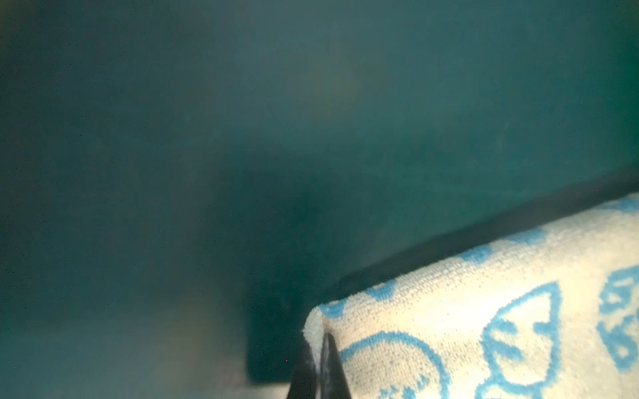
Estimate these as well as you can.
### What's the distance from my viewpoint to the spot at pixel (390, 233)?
9.5 centimeters.

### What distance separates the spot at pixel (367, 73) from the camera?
9.0 centimeters.

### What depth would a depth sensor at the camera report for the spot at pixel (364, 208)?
9.4 centimeters.

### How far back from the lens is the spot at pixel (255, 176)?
9.2 centimeters.

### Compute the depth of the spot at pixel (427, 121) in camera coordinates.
9.2 centimeters.

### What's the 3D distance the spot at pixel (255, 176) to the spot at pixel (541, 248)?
12.0 centimeters.

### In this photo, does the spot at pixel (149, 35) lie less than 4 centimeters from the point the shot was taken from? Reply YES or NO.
NO.

